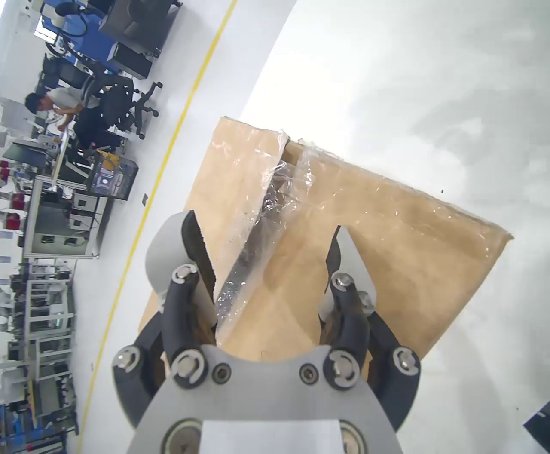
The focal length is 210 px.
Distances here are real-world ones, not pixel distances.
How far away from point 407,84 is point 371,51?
0.09 meters

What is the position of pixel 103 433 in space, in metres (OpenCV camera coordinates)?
(-2.068, 2.566, 2.273)

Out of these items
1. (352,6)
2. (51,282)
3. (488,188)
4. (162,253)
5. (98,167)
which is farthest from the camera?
(51,282)

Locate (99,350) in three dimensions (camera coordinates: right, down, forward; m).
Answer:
(-2.241, 1.611, 2.557)

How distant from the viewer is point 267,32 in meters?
1.35

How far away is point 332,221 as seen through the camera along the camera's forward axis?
0.439ft

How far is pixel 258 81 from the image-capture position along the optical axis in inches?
16.73

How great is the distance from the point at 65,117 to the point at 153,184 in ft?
5.18

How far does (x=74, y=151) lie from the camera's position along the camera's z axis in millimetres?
2332

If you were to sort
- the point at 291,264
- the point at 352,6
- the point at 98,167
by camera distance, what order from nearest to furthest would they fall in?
the point at 291,264 < the point at 352,6 < the point at 98,167

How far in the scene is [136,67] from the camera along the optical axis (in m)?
2.54

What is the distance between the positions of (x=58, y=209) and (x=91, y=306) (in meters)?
1.46

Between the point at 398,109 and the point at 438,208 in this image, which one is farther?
the point at 398,109

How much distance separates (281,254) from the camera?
156mm

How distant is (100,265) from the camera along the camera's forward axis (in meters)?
2.84

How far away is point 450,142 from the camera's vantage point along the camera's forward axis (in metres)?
0.22

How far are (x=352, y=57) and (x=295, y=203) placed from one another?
0.32m

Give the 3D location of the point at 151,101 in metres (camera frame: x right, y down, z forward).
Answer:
(-1.421, -1.554, 2.410)

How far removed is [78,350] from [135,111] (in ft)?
12.61

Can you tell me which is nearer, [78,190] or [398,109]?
[398,109]

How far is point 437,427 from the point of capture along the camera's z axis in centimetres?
19.8

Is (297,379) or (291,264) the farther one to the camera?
(291,264)

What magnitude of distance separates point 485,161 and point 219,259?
29.5 centimetres
